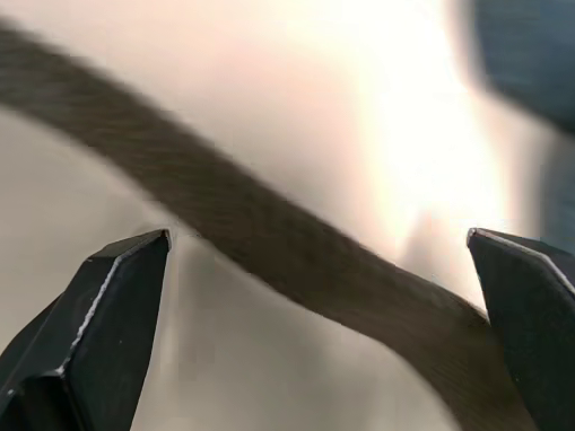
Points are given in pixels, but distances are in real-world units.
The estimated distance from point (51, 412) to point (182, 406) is 4cm.
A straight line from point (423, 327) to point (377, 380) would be 2cm long.
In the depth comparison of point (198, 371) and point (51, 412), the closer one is point (51, 412).
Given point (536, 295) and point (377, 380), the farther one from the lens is point (377, 380).
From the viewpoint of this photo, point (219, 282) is 10cm away.
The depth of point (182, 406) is 9cm.
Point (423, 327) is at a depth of 9cm.
